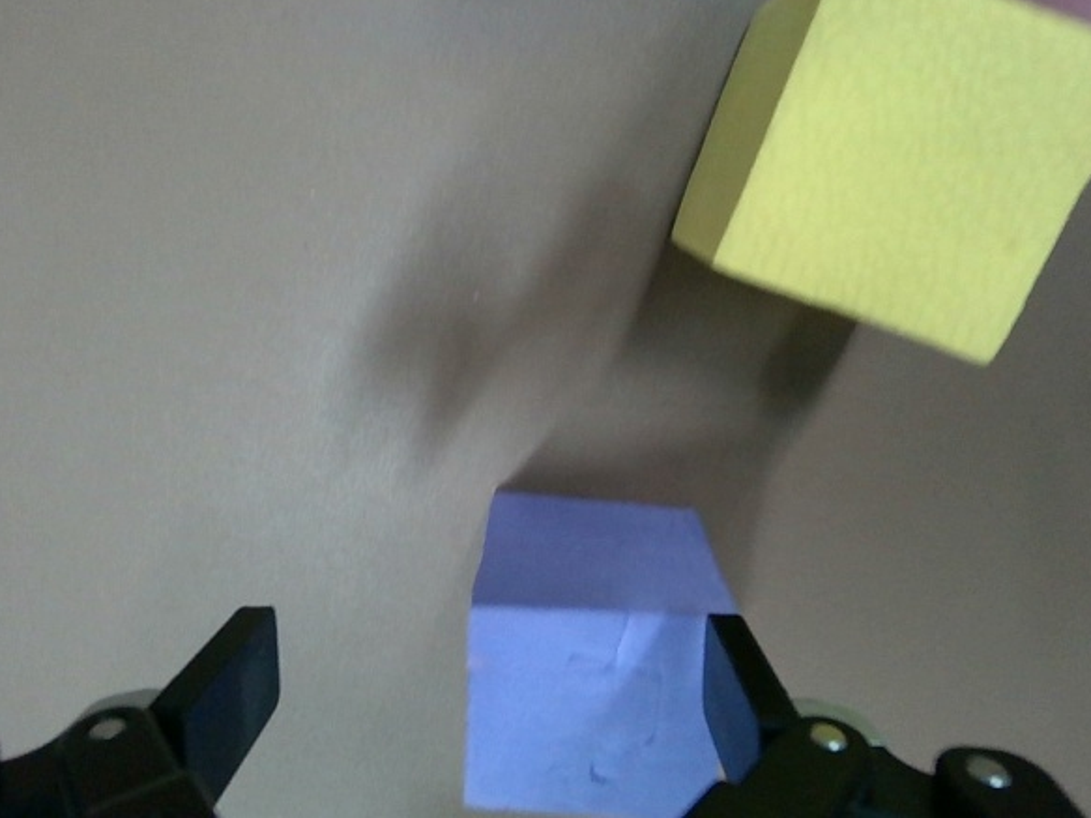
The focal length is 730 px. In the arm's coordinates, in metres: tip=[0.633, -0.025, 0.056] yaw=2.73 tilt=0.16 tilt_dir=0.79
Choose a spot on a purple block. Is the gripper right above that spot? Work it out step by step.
Purple block: pixel (588, 667)
Spot straight below the gripper: (493, 641)
Offset right in the image ≈ 0.022 m
Offset up in the image ≈ -0.008 m
Image right, in the arm's axes = (cos(yaw), sin(yaw)) = (cos(2.73), sin(2.73)) = (-0.916, 0.400)
Image up, in the arm's axes = (-sin(yaw), cos(yaw)) = (-0.400, -0.916)
Move = offset right · image right + offset up · image up = 0.022 · (-0.916, 0.400) + (-0.008) · (-0.400, -0.916) = (-0.017, 0.016) m
New position = tip + move = (0.633, -0.025) + (-0.017, 0.016) = (0.616, -0.009) m
Distance to move = √((-0.017)² + 0.016²) = 0.023 m
Lined up (within 0.02 m)? 0.023 ≥ 0.02, so no
